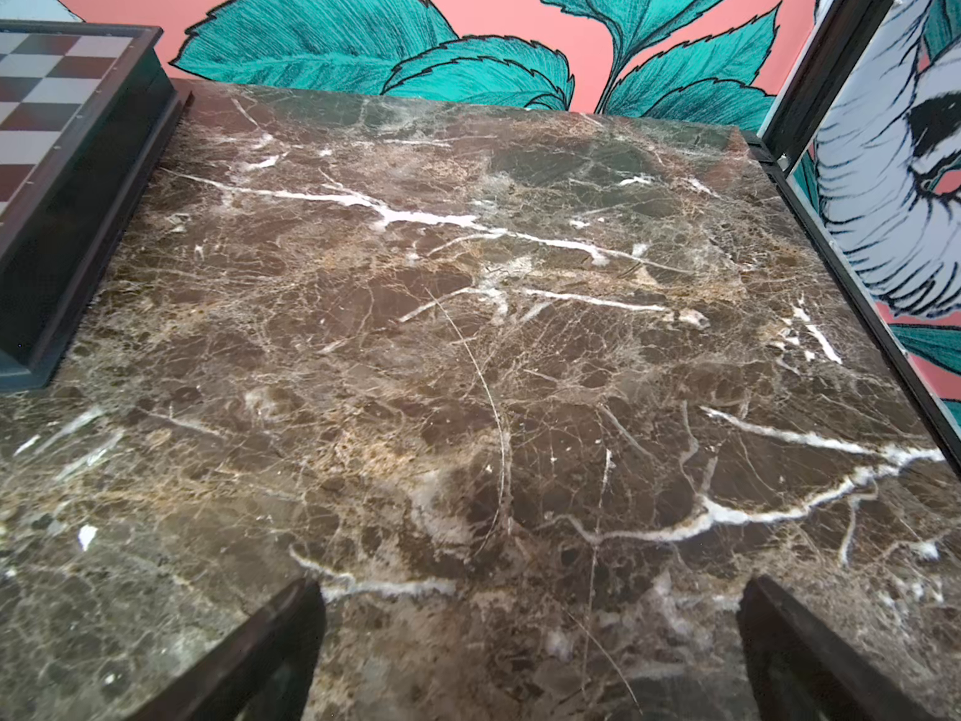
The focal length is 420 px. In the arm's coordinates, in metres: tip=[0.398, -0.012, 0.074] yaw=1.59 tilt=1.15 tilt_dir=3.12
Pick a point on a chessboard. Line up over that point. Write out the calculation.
Chessboard: pixel (59, 101)
Where the gripper would land: (512, 638)
Gap right in the image ≈ -0.251 m
Gap up in the image ≈ 0.214 m
Image right, in the arm's axes = (cos(yaw), sin(yaw)) = (cos(1.59), sin(1.59)) = (-0.019, 1.000)
Image up, in the arm's axes = (-sin(yaw), cos(yaw)) = (-1.000, -0.019)
Move = gap right * image right + gap up * image up = -0.251 * (-0.019, 1.000) + 0.214 * (-1.000, -0.019) = (-0.209, -0.255) m
New position = tip + move = (0.398, -0.012) + (-0.209, -0.255) = (0.189, -0.267) m
Length of the move = sqrt((-0.209)^2 + (-0.255)^2) = 0.330 m
Lined up before moving (within 0.02 m)? 0.330 >= 0.02, so no
